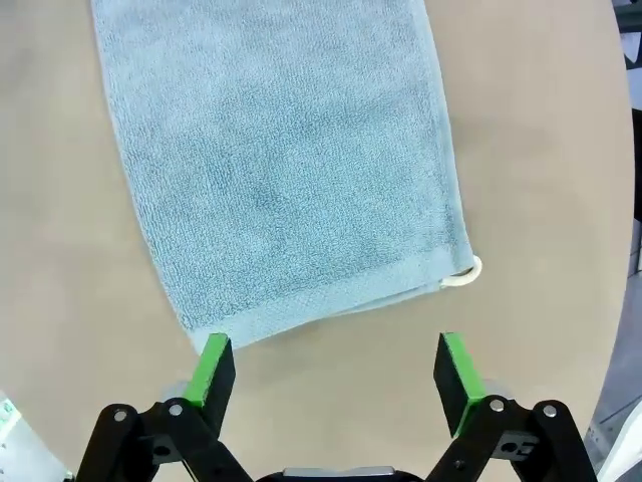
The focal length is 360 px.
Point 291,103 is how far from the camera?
17.7 centimetres.
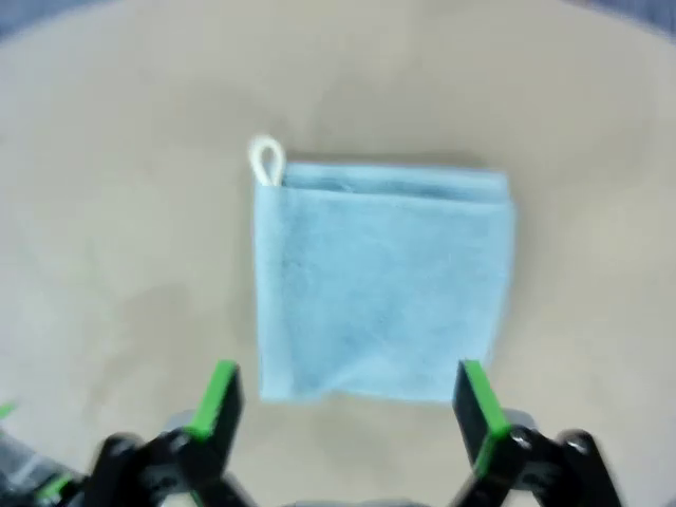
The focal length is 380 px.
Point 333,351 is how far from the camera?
30.0 centimetres.
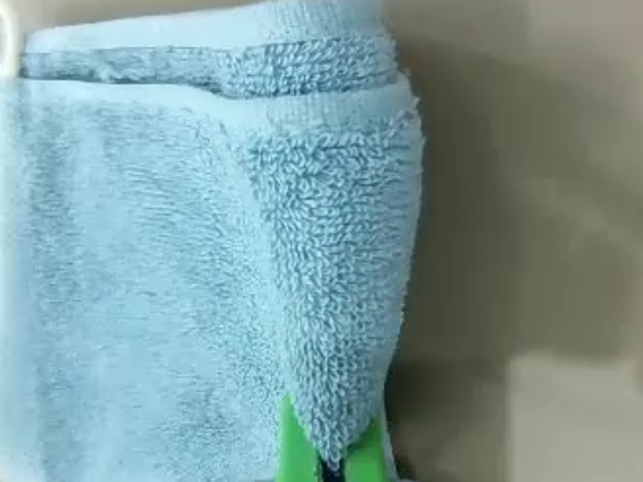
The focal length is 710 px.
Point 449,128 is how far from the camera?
15.3 centimetres.
